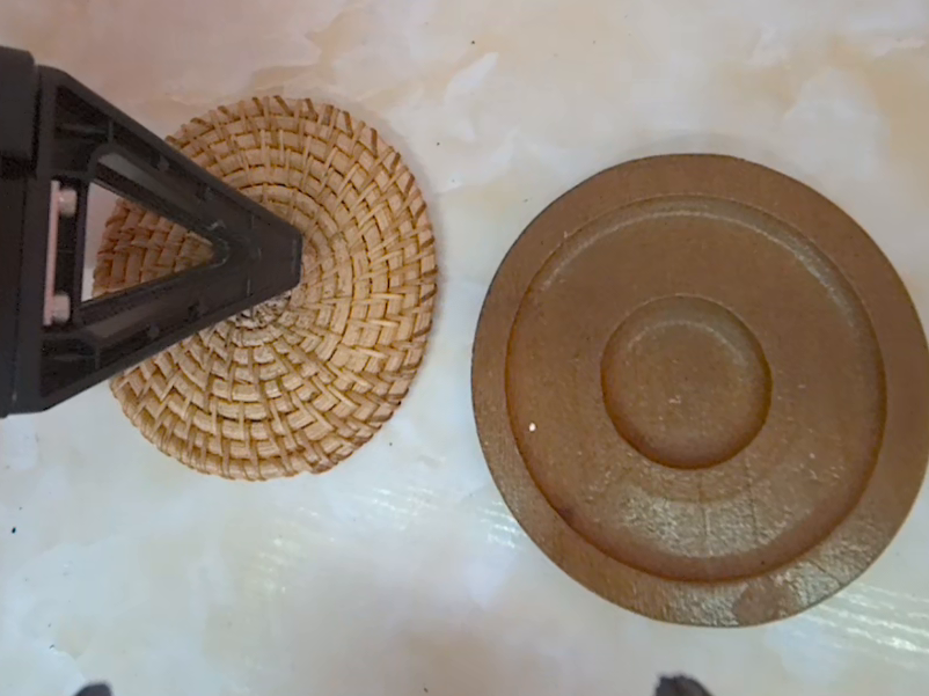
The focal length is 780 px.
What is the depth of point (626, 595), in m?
0.189
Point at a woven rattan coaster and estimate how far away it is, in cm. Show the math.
Location: (319, 316)
Endpoints: (242, 477), (331, 105)
Size in the image = √((331 - 242)² + (477 - 105)²) = 382 px
Physical size ≈ 10.6 cm
Depth = focal length · physical size / size in the image = 780 · 10.6 / 382 = 21.6 cm
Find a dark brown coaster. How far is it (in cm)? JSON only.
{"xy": [700, 390], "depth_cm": 19.8}
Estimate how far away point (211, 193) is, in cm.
19.6
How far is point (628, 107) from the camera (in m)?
0.222
